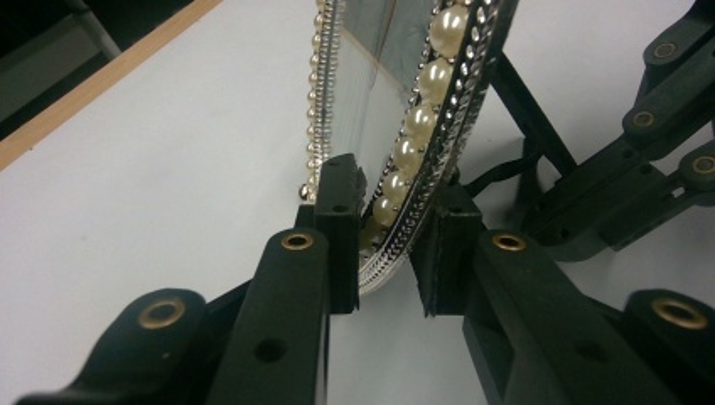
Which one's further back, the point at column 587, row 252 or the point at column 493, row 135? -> point at column 493, row 135
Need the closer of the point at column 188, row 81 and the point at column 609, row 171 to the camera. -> point at column 609, row 171
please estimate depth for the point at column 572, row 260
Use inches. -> 4.8
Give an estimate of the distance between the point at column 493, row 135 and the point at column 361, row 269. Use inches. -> 5.4
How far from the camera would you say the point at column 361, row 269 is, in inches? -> 4.0
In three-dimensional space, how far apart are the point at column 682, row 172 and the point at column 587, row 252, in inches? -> 1.3
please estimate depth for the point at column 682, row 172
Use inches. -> 3.8
